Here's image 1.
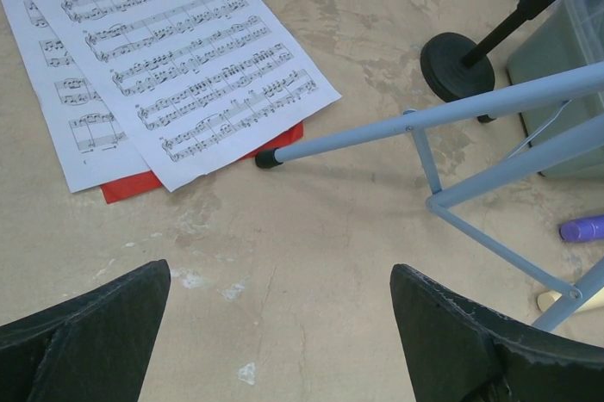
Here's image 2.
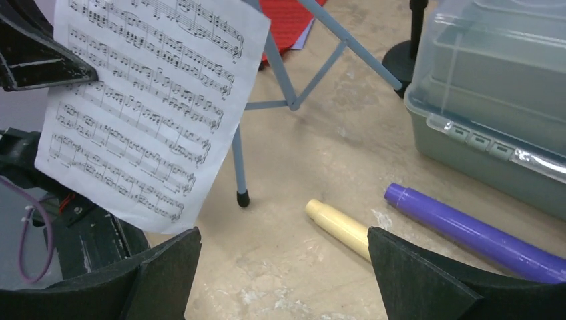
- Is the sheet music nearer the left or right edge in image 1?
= left
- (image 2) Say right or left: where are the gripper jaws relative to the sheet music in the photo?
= right
